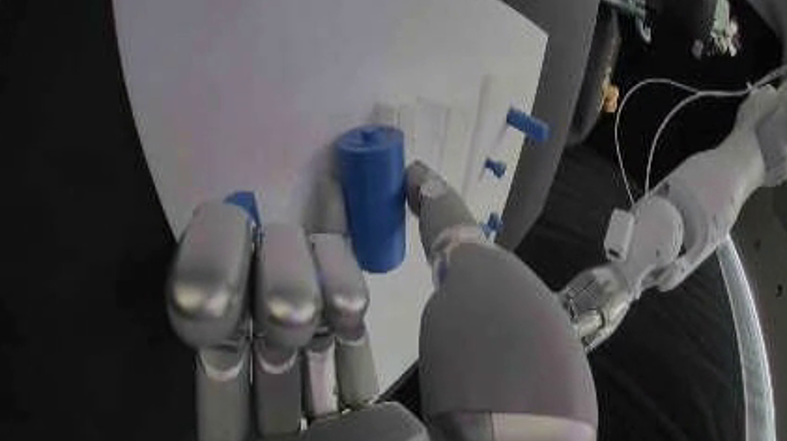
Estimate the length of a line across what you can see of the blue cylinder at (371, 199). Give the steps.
True size ≈ 2.9 cm
Edges: (343, 201), (405, 197)
Size in pixels = sqrt((405 - 343)^2 + (201 - 197)^2) = 62 px
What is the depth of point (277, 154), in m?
0.10
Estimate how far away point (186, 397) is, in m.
0.12
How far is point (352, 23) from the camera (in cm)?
8.9
